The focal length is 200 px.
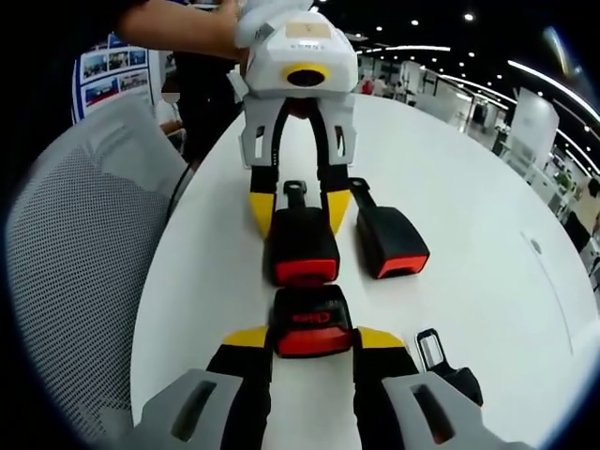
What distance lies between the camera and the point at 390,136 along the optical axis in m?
0.45

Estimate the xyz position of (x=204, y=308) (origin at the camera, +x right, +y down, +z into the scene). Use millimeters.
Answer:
(-83, 63, 139)

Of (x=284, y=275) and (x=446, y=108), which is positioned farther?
(x=446, y=108)

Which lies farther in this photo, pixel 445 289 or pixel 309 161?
pixel 309 161

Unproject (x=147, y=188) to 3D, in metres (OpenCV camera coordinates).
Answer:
(-0.210, -0.057, 0.197)

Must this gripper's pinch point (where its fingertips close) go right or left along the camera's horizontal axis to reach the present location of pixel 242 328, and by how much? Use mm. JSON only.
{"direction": "left", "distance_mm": 52}

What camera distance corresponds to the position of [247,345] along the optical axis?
7.9 centimetres

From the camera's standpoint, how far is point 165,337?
0.12 m

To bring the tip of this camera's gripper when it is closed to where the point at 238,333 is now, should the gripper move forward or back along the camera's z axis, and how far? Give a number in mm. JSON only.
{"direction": "back", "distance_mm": 37}

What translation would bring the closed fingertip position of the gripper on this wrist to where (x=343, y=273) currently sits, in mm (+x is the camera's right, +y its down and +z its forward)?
(28, -26, 41)

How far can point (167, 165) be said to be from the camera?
0.24 metres

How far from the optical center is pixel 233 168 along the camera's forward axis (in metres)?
0.30

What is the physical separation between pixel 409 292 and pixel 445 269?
0.191 feet

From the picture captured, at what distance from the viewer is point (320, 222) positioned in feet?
0.56

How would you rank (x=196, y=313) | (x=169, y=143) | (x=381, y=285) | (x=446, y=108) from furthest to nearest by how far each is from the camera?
(x=446, y=108) → (x=169, y=143) → (x=381, y=285) → (x=196, y=313)

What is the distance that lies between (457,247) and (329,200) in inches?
6.57

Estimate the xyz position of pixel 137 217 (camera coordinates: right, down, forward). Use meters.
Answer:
(-0.205, -0.018, 0.176)

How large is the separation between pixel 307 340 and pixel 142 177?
0.887ft

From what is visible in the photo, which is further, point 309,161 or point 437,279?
point 309,161

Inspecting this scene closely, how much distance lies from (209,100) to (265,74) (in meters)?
1.01

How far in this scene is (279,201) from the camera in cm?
23.5

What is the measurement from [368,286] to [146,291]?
0.21 meters

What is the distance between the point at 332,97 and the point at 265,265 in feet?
0.53

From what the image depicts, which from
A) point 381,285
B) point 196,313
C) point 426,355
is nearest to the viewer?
point 426,355

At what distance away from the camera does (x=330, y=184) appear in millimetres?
172

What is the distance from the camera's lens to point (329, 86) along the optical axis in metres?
0.11

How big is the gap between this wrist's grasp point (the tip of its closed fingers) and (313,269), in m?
0.04
